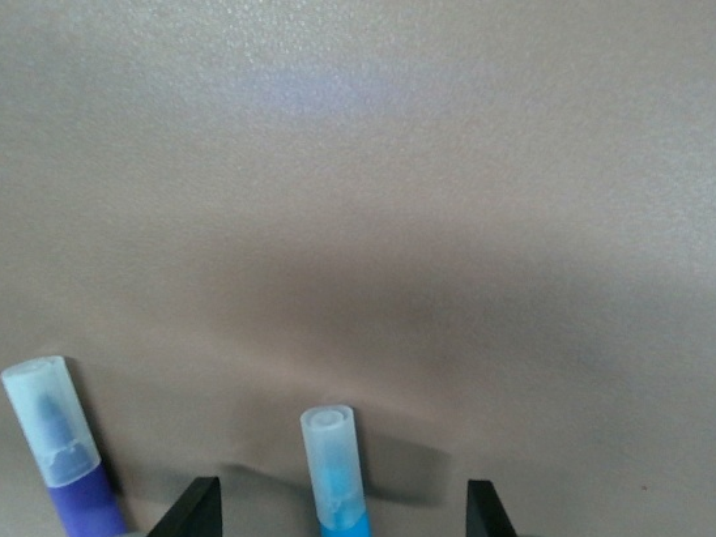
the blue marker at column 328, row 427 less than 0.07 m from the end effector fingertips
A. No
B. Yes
B
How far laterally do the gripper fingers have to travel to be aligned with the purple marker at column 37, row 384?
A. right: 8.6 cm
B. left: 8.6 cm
B
